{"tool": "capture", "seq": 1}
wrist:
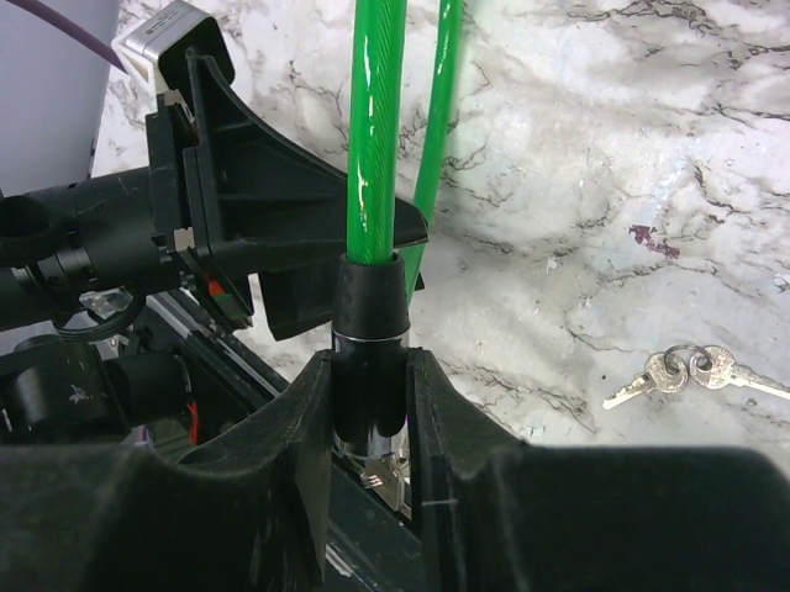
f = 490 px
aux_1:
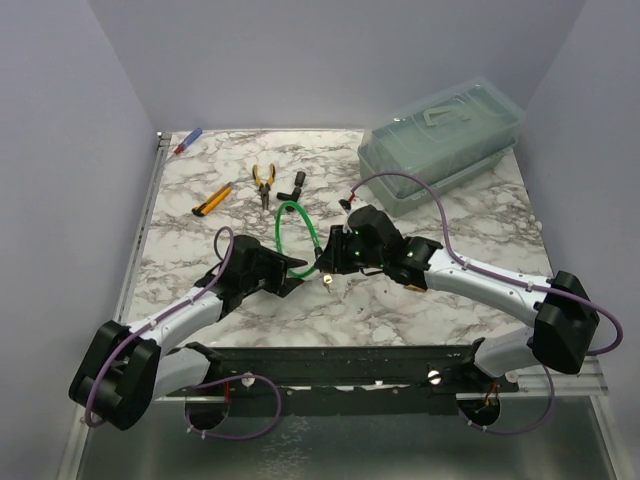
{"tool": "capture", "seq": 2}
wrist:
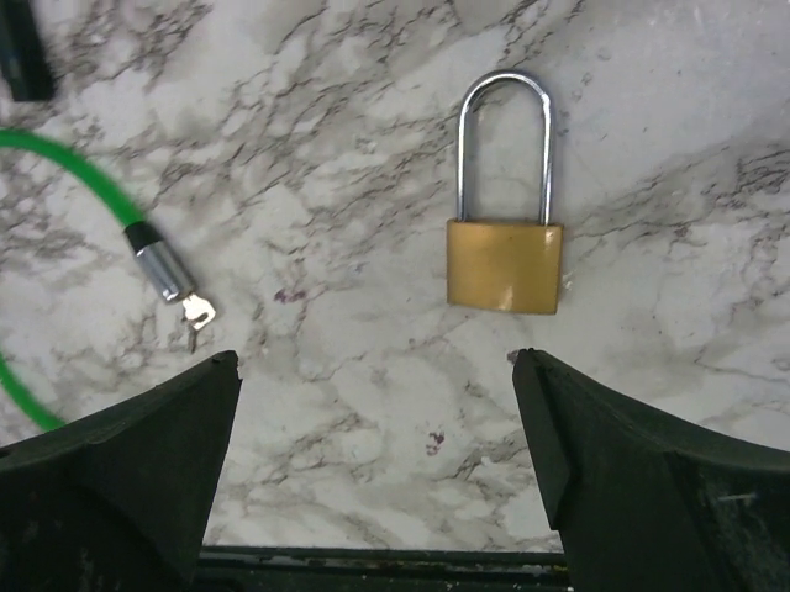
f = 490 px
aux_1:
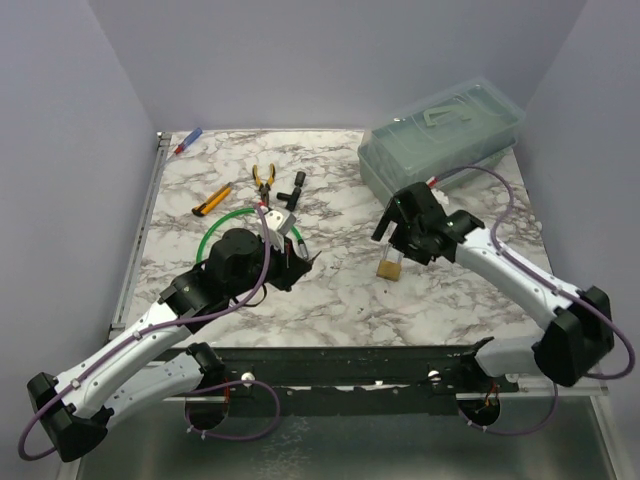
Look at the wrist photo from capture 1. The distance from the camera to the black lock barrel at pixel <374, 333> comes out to 4.8 inches.
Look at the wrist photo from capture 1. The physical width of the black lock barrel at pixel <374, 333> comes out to 0.8 inches.
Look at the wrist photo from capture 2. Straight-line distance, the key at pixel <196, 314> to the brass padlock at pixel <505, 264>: 8.6 inches.
